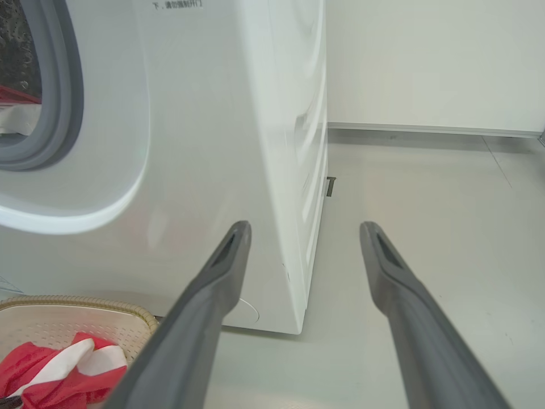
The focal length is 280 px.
When the washing machine seen at (203, 114) and point (156, 36) are compared by camera distance, the farther is the washing machine seen at (203, 114).
From the washing machine seen at (203, 114) to point (24, 285) it is 50.1 cm.
As far as I can tell, point (337, 33) is 59.8 cm from the camera.
Point (386, 351) appears at a camera distance of 38.1 cm.
The scene depth at point (415, 297) is 6.9 cm.
Measured from the camera, point (301, 391) is 35.8 cm away.
Of point (265, 363) and point (24, 285), the camera is farther from point (24, 285).
Straight-line distance, point (337, 33) to point (386, 351): 62.7 cm.
